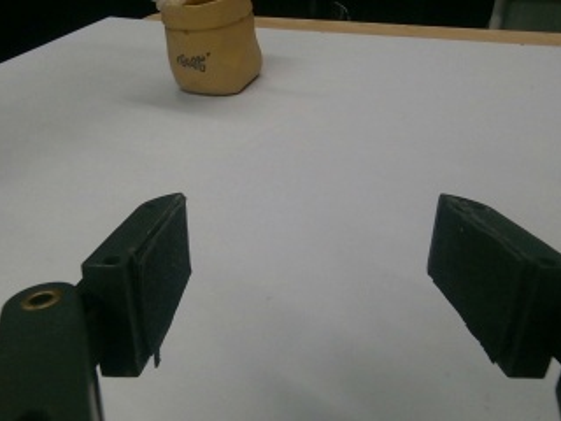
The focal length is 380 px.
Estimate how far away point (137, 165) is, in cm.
27.5
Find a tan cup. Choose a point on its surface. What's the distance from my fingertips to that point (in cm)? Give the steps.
Where the fingertips would meet: at (310, 232), depth ≈ 11.2 cm
Tan cup: at (214, 53), depth ≈ 31.2 cm
Ahead = object depth − fingertip depth = 31.2 − 11.2 = 20.0 cm
Right of the fingertips ≈ -6.2 cm
Down from the fingertips ≈ -13.5 cm
Straight-line distance = √(ahead² + right² + down²) = √(20.0² + (-6.2)² + (-13.5)²) = 24.9 cm
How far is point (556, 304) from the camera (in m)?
0.071
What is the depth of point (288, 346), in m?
0.156
